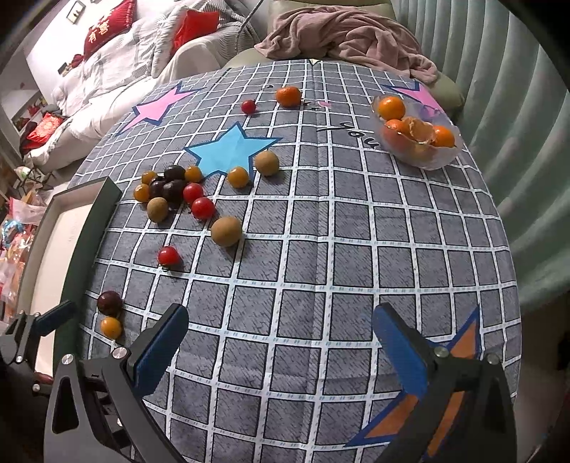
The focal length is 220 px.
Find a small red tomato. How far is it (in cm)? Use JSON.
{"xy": [202, 208], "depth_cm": 19.4}
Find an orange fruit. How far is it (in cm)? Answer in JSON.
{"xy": [288, 97], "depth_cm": 27.2}
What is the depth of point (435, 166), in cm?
18.8
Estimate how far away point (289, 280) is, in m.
0.169
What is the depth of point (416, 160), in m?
0.195
